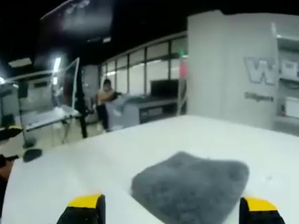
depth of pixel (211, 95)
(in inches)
99.5

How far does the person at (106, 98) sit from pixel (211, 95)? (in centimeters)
212.2

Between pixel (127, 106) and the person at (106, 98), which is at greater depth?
person at (106, 98)

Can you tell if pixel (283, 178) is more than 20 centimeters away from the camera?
Yes

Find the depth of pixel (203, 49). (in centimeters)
248.9

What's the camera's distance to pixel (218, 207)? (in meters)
0.164

